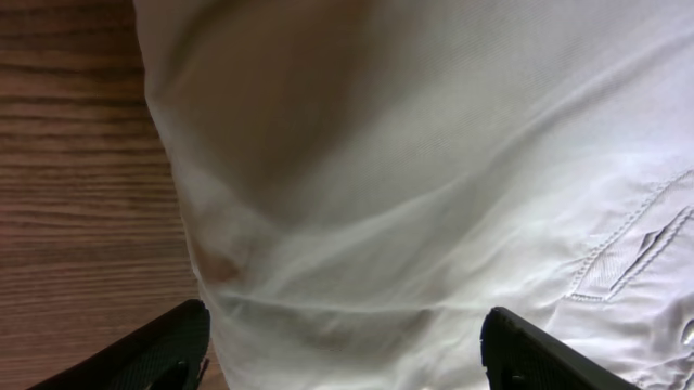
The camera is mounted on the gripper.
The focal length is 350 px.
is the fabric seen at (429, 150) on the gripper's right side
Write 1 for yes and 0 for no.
1
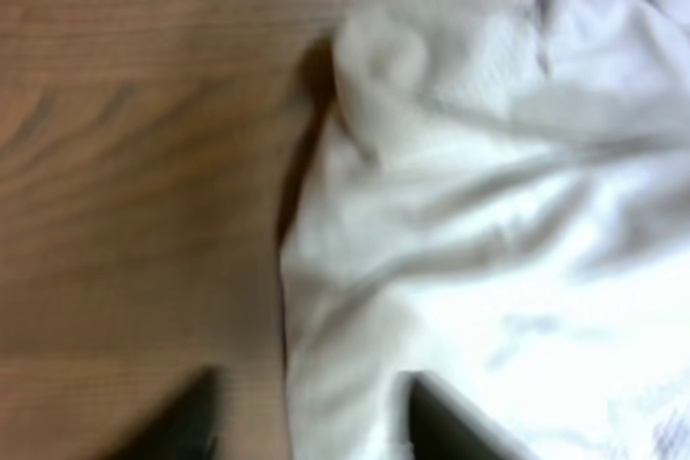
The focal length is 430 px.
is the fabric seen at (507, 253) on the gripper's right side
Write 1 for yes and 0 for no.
1
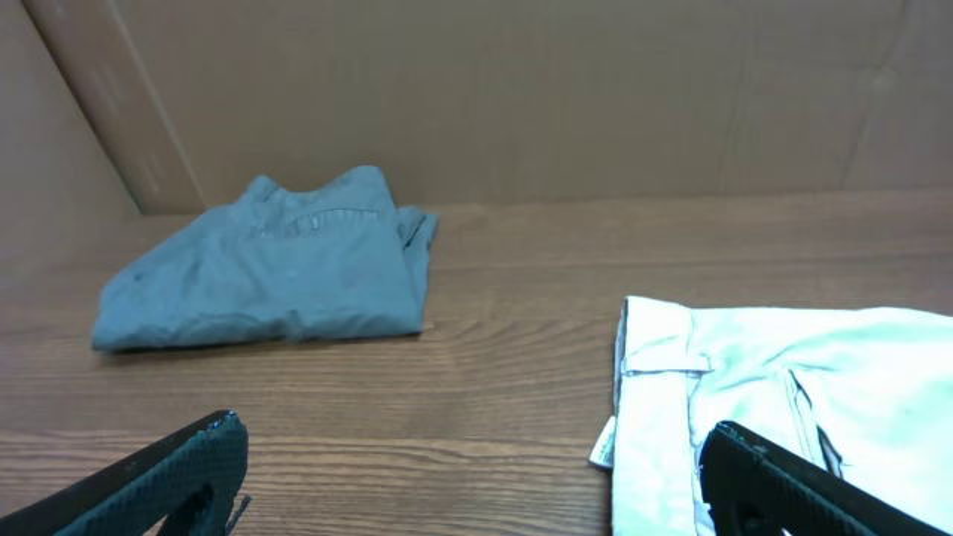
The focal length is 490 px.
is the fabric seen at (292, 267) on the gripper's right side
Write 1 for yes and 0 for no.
0
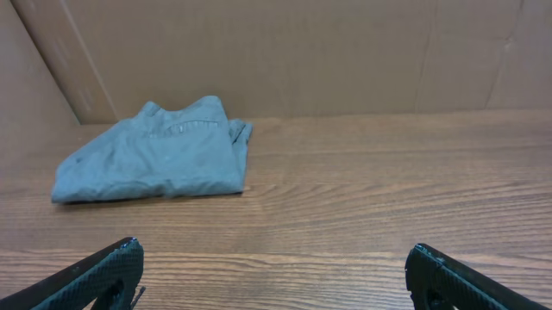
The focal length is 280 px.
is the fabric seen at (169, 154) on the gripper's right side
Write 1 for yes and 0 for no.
0
